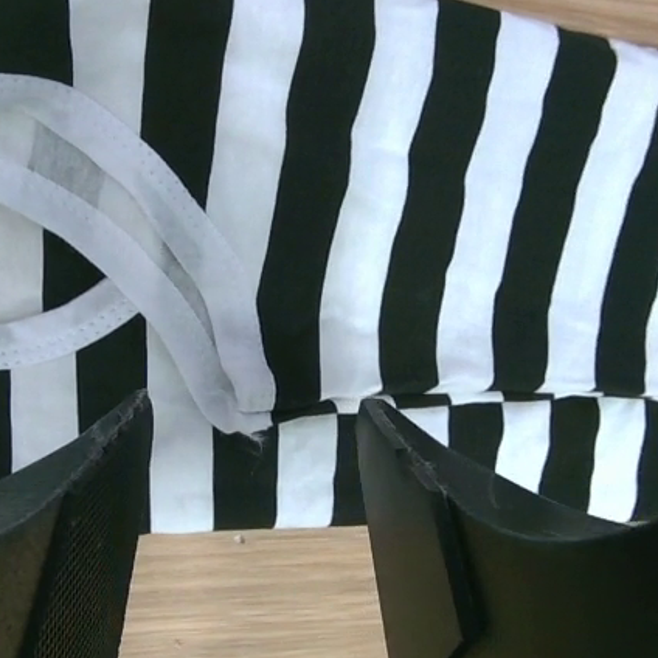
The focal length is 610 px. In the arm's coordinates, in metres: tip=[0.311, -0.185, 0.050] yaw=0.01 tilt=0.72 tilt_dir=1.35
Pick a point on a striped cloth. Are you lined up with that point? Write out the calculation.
Striped cloth: pixel (494, 218)
Where the gripper would land if lowered straight down: (242, 386)
Error right in the picture ≈ 0.079 m
Error up in the picture ≈ 0.048 m
Picture right, in the arm's axes = (cos(yaw), sin(yaw)) = (cos(0.01), sin(0.01)) = (1.000, 0.010)
Picture up, in the arm's axes = (-sin(yaw), cos(yaw)) = (-0.010, 1.000)
Move = error right · picture right + error up · picture up = 0.079 · (1.000, 0.010) + 0.048 · (-0.010, 1.000) = (0.079, 0.049) m
Target = tip + move = (0.311, -0.185) + (0.079, 0.049) = (0.390, -0.136) m
Length of the move = √(0.079² + 0.049²) = 0.093 m
Lined up (within 0.02 m)? 0.093 ≥ 0.02, so no
